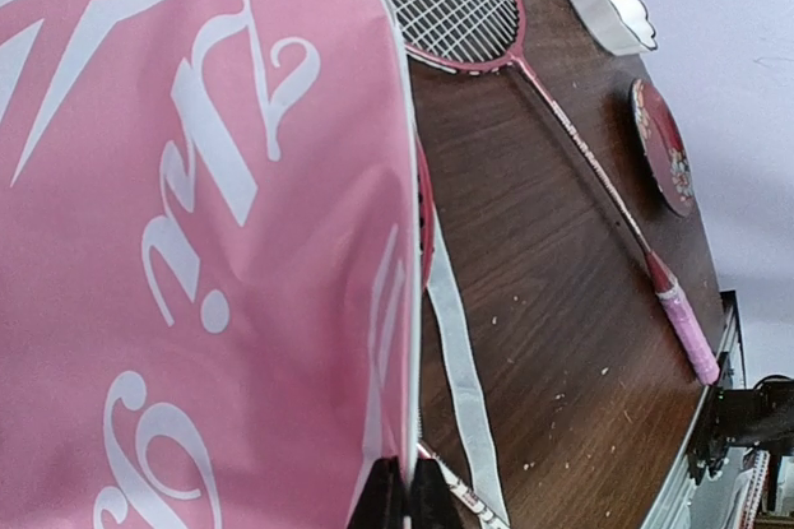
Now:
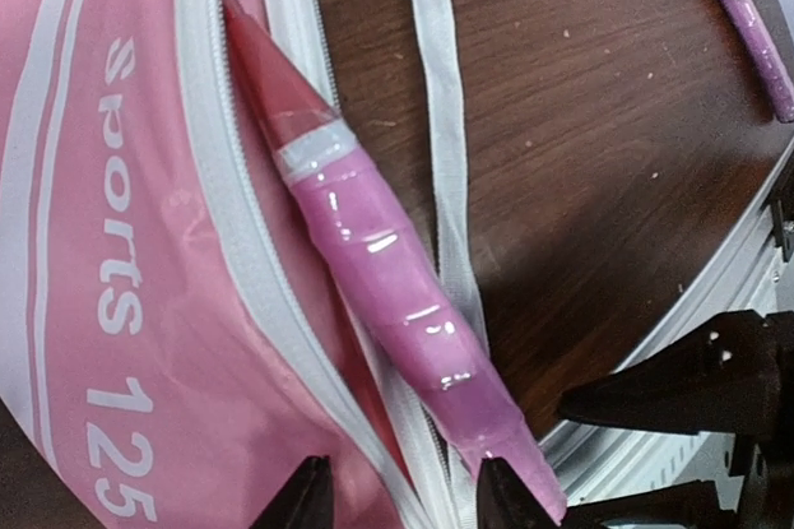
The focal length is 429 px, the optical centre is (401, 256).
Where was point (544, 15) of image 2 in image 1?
[556, 464]
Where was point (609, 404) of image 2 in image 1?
out of view
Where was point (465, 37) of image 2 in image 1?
[512, 516]
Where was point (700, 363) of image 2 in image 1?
out of view
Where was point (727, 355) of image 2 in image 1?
out of view
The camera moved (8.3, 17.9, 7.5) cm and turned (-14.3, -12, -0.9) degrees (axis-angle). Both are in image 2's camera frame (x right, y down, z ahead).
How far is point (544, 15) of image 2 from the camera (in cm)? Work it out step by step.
Same point in image 1: (556, 464)
Lens distortion: too large to triangulate
Depth by eye: about 16.1 cm
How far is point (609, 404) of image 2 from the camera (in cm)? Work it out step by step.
Same point in image 1: out of view, so can't triangulate
Depth by eye: about 12.7 cm
